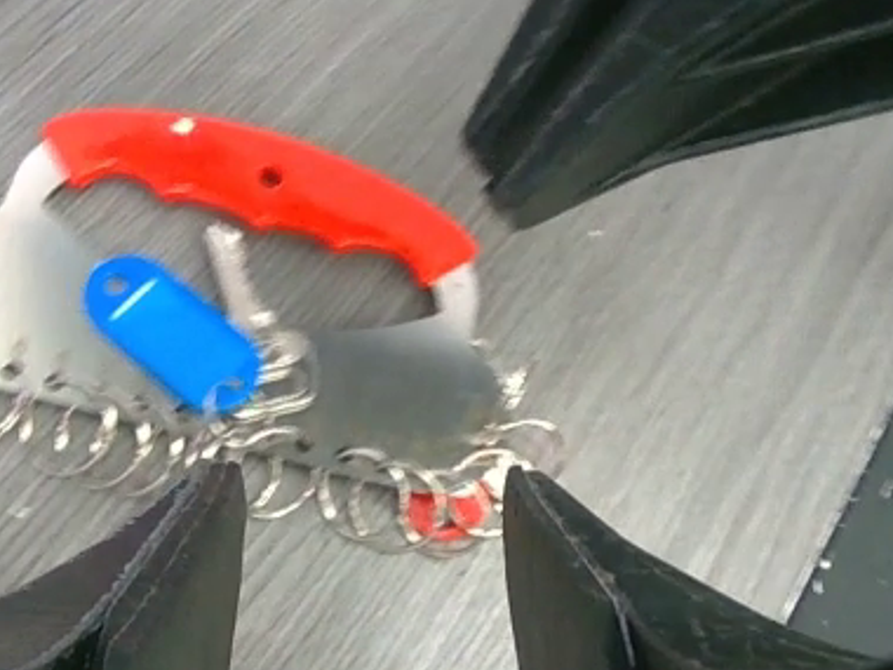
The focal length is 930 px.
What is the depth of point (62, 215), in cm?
23.4
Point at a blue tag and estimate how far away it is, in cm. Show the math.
Location: (151, 318)
Edge pixels: (97, 266), (247, 398)
Span in pixels = sqrt((247 - 97)**2 + (398 - 266)**2) = 200 px
Physical span ~ 4.9 cm
Depth = focal length * physical span / span in pixels = 930 * 4.9 / 200 = 22.8 cm
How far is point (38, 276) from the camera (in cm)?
22.6
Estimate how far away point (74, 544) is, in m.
0.21
